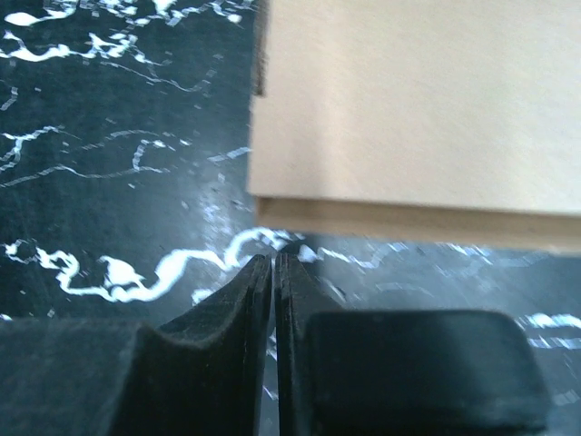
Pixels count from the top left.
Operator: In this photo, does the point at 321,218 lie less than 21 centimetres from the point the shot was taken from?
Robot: Yes.
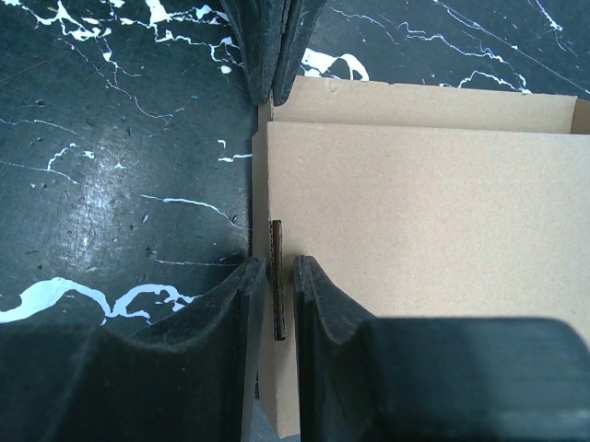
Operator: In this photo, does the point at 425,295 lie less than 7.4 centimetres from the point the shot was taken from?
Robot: No.
